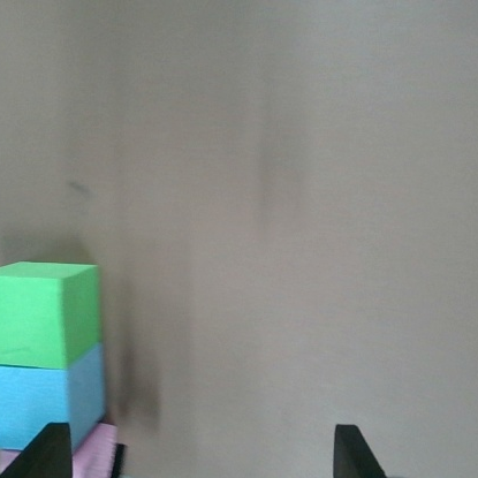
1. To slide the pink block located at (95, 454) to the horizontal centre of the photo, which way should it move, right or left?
Right
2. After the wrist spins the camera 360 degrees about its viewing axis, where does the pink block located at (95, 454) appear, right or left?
Left
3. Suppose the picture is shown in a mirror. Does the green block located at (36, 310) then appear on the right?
Yes
